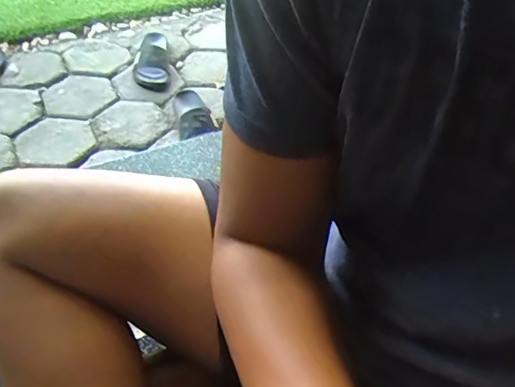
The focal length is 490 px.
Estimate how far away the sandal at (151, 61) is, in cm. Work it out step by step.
Endpoints: (152, 32), (152, 90)
True size: about 18.4 cm
Apparent size = 90 - 32 = 58 px
Distance from the camera = focal length * true size / apparent size = 490 * 18.4 / 58 = 155.4 cm
